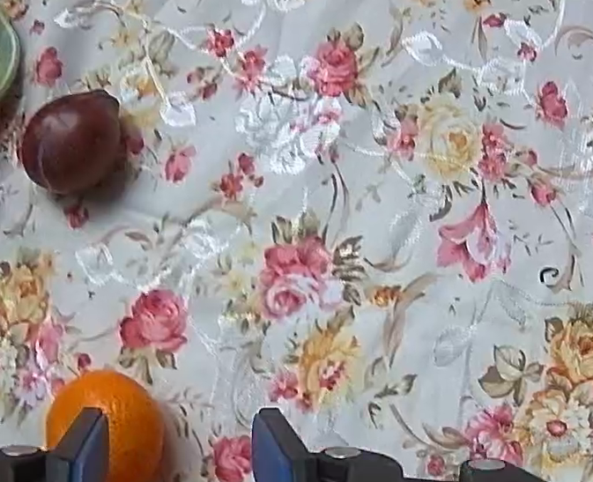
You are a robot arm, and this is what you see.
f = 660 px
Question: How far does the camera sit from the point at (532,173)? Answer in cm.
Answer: ~23 cm

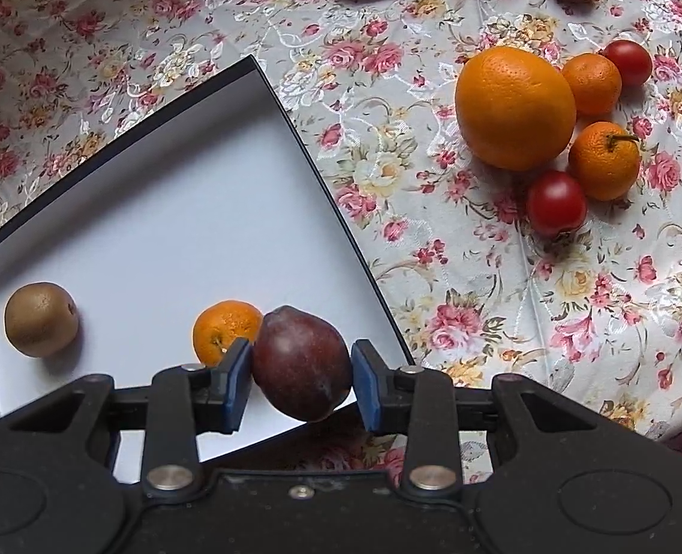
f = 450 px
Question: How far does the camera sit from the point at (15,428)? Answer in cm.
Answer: ~6 cm

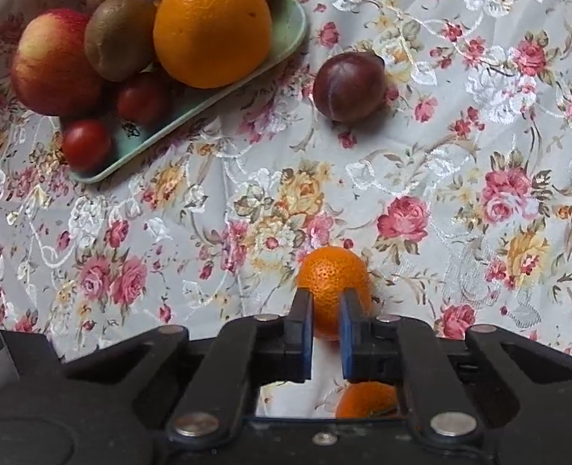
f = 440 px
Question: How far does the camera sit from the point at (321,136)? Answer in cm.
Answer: ~23 cm

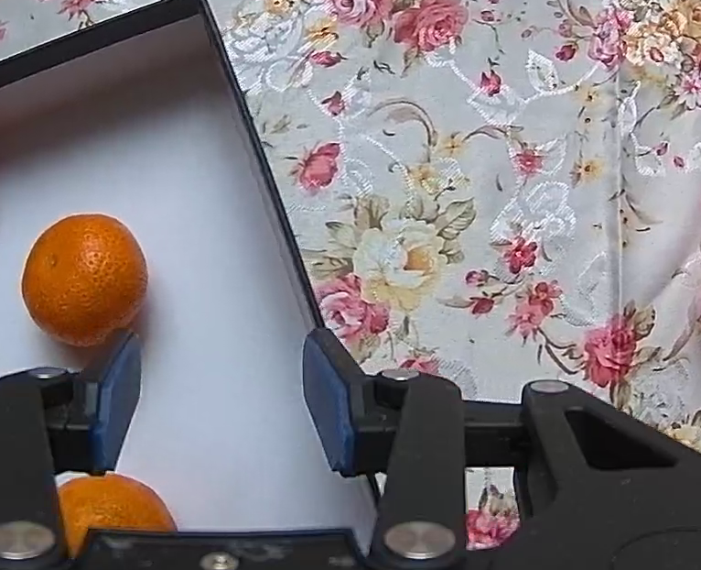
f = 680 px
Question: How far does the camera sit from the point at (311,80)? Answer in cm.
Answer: ~23 cm

